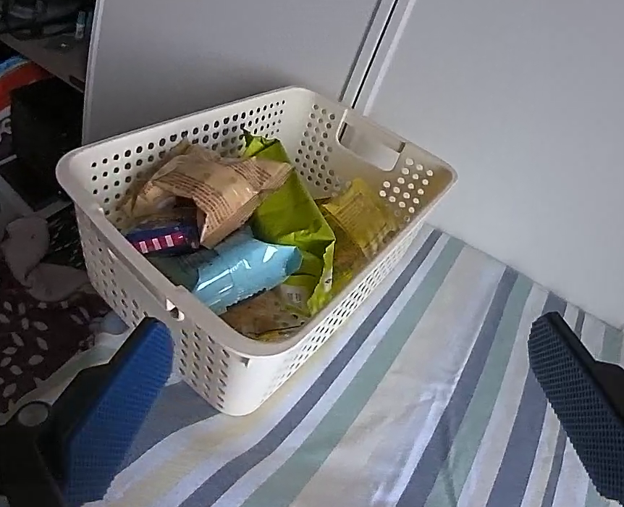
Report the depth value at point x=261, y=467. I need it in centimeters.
25.6 cm
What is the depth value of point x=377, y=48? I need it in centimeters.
43.0 cm
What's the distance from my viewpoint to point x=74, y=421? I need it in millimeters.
70 mm
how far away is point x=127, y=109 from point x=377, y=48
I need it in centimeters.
41.0 cm
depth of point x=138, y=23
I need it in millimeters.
539 mm
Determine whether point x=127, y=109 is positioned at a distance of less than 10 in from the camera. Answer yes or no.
No
